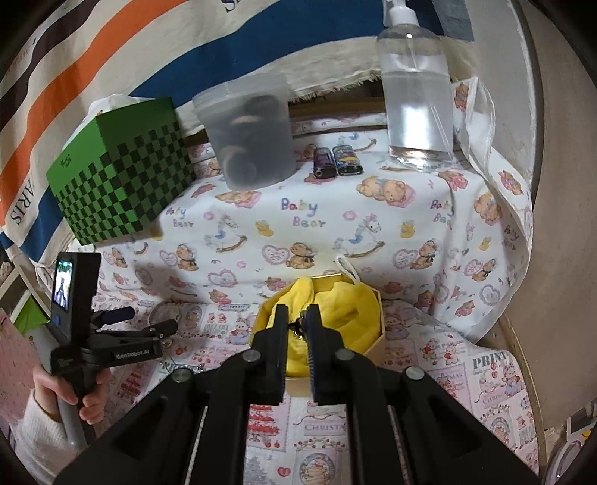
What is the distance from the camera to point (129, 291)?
0.31 meters

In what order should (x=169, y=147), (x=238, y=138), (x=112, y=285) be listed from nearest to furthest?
(x=238, y=138)
(x=169, y=147)
(x=112, y=285)

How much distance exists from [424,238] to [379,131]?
0.469ft

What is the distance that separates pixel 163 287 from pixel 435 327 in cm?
35.1

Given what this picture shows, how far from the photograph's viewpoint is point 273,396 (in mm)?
62

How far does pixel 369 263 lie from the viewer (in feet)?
0.70

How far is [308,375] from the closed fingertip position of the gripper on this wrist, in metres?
0.07

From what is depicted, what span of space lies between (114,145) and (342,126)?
25.5 cm

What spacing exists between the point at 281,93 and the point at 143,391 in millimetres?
353

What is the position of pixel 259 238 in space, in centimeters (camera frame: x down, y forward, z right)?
(-1.3, 22.2, -3.7)

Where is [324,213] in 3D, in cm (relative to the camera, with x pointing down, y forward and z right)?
(-3.2, 18.9, 2.4)

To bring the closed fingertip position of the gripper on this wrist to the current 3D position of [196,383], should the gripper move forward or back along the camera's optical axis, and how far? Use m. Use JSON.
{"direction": "back", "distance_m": 0.067}

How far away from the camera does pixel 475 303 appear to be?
0.796 feet

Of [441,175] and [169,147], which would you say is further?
[169,147]

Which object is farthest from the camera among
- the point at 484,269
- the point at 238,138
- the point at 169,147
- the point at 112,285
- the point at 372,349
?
the point at 112,285

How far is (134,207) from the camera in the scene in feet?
0.60

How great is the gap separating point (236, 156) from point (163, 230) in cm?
11.8

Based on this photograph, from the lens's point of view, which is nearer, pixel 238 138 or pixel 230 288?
pixel 238 138

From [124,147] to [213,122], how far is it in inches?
3.87

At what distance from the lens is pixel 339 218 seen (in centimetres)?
19.0

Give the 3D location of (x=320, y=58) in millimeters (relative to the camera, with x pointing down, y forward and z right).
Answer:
(-192, 165, 23)

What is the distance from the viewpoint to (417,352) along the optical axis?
192 millimetres

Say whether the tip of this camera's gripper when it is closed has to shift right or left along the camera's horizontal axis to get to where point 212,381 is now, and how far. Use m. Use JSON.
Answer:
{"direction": "left", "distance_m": 0.029}

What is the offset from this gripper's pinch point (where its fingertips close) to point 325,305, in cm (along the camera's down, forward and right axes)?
(2.0, 10.5, 2.9)

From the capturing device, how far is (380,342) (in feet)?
0.53

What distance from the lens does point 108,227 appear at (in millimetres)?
201
